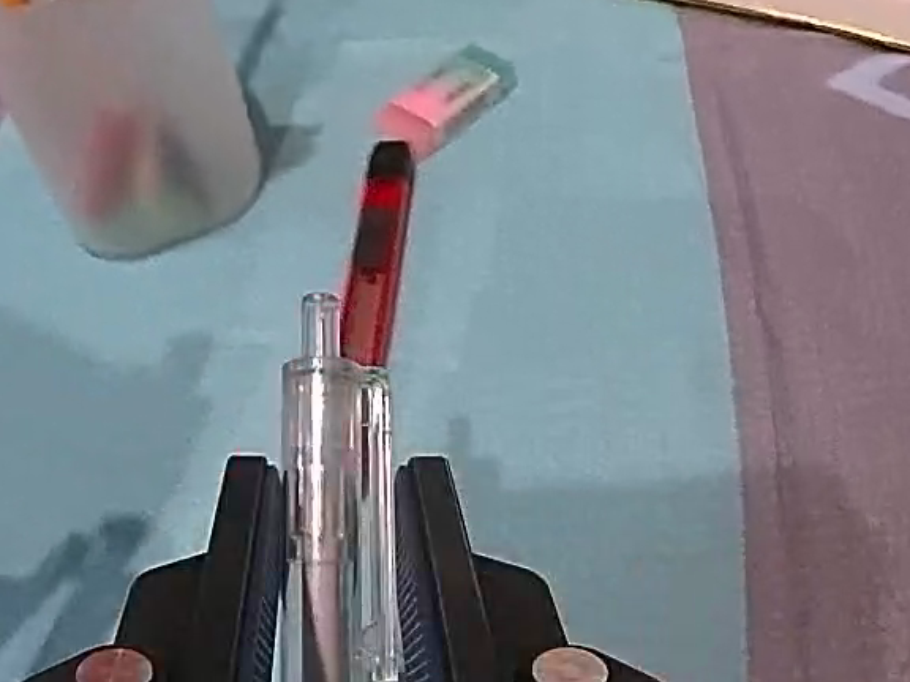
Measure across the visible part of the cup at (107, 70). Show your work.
True span ~ 6.4 cm
Opposite edges: (10, 118), (215, 19)
Span in the image = sqrt((215 - 10)**2 + (118 - 19)**2) = 228 px
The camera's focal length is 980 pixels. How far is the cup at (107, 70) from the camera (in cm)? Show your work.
Depth = focal length * true span / span in the image = 980 * 6.4 / 228 = 27.5 cm
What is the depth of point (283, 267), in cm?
28.2
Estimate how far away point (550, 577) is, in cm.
20.2
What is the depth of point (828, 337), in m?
0.229
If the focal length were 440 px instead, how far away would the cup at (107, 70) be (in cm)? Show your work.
Depth = focal length * true span / span in the image = 440 * 6.4 / 228 = 12.4 cm
